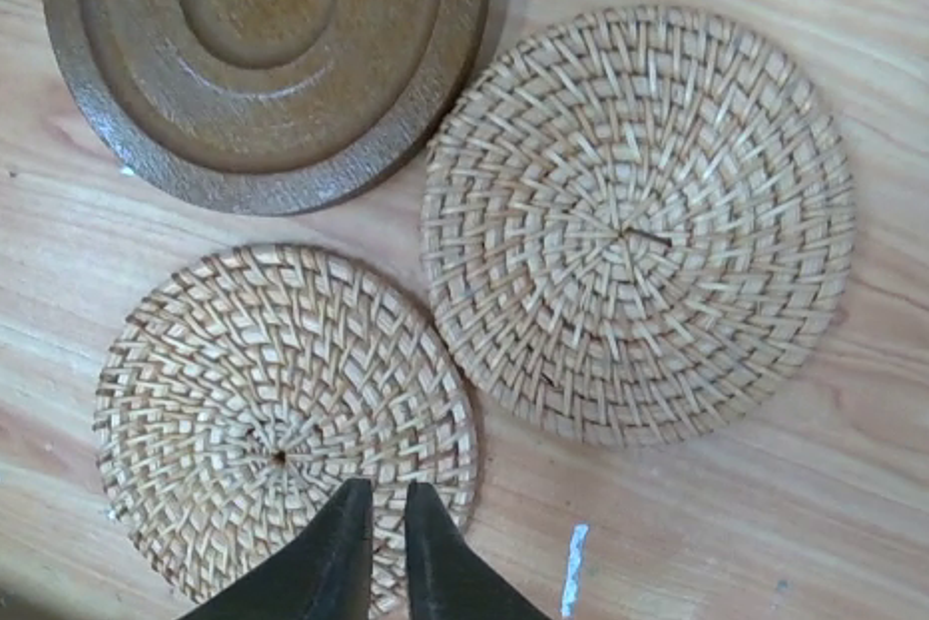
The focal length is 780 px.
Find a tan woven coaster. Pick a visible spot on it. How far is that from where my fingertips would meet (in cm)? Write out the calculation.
Where the fingertips would meet: pixel (387, 502), depth ~ 14.9 cm
Tan woven coaster: pixel (640, 216), depth ~ 17.7 cm
Forward = object depth - fingertip depth = 17.7 - 14.9 = 2.8 cm
Right of the fingertips ~ 5.7 cm
Down from the fingertips ~ -6.2 cm
Total distance = sqrt(forward**2 + right**2 + down**2) = sqrt(2.8**2 + 5.7**2 + (-6.2)**2) = 8.9 cm
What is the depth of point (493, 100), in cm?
18.0
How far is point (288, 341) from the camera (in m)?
0.204
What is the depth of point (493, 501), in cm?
20.1
